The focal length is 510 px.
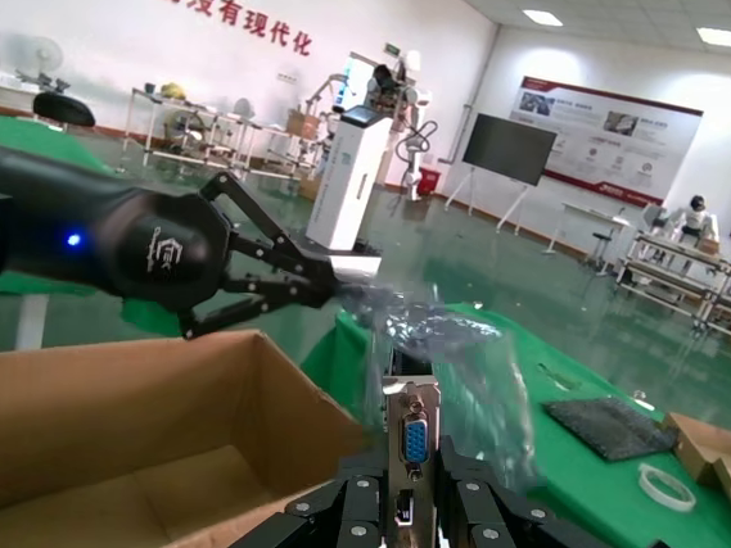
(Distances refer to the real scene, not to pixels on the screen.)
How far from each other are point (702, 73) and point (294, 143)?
222.43 inches

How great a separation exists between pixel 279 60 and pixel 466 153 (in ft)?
10.414

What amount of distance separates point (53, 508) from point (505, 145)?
7.812 meters

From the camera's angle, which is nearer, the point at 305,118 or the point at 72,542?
the point at 72,542

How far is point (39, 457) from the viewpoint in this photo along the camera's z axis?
475mm

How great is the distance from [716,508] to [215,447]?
856 millimetres

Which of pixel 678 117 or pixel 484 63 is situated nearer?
pixel 678 117

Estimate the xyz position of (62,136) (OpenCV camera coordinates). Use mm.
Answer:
(-1133, -515, 1900)

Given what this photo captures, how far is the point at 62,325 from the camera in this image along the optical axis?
2036 mm

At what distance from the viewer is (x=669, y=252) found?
6356mm

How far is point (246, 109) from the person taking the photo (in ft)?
21.165

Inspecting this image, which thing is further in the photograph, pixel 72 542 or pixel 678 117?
pixel 678 117

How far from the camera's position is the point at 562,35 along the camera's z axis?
7578 mm

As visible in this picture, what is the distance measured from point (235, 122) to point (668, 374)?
17.444 ft

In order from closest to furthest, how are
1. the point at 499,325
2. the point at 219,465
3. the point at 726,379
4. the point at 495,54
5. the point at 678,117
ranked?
the point at 219,465, the point at 499,325, the point at 726,379, the point at 678,117, the point at 495,54

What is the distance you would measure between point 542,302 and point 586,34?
4.963 metres

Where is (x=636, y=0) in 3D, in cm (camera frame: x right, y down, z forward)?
(338.2, -341.8, 602.0)

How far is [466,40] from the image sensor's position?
27.455 feet

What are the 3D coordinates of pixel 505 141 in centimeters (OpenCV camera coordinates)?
(214.2, -202.5, 757.4)

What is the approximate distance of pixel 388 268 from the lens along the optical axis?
4397 millimetres

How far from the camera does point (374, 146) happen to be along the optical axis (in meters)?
3.203

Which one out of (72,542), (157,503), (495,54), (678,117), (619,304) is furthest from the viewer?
(495,54)

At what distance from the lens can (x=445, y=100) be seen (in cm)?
856.6
